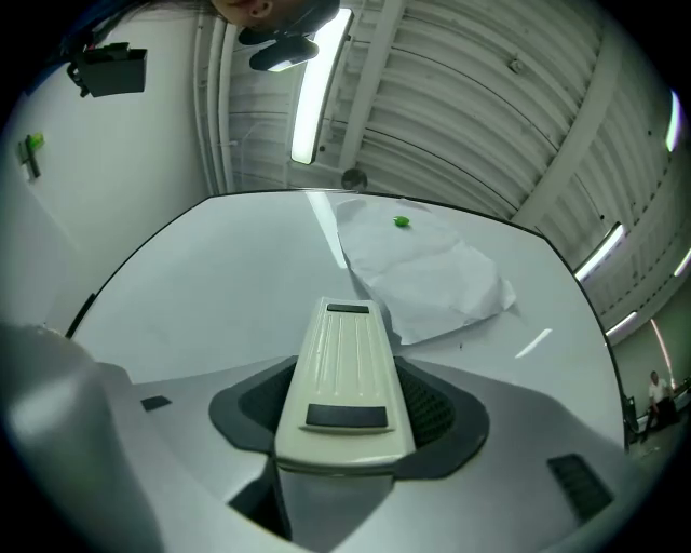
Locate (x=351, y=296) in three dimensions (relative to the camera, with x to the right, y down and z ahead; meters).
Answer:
(0.005, 0.022, 0.171)

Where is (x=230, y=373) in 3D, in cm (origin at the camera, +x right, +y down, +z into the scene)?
(-6.2, 5.2, 6.9)

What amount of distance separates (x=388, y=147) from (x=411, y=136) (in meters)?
0.218

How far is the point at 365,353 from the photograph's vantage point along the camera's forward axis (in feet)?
0.306

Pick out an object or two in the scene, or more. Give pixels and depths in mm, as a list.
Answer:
- green magnet (402, 224): 274 mm

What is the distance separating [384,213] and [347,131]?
3.955ft

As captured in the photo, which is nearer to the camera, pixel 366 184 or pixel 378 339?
pixel 378 339

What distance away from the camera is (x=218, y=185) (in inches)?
56.27

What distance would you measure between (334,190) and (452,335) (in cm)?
43.3

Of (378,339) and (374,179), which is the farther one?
(374,179)

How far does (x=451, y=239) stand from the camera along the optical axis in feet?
0.813

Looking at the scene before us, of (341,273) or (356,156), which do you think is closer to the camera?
(341,273)

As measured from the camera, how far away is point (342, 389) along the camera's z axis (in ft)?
0.242

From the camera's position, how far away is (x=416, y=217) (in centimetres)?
29.9

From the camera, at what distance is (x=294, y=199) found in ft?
1.276

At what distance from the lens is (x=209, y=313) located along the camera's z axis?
0.503 ft

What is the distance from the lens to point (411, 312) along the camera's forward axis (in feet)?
0.477

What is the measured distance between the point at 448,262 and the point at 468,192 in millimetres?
1594
